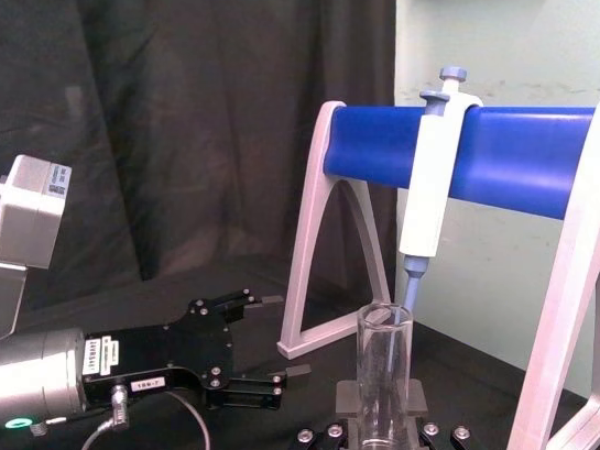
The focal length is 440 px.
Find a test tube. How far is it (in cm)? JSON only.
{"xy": [380, 317], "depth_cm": 13.8}
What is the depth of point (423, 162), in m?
0.312
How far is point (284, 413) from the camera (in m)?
0.410
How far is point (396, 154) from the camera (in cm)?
37.0
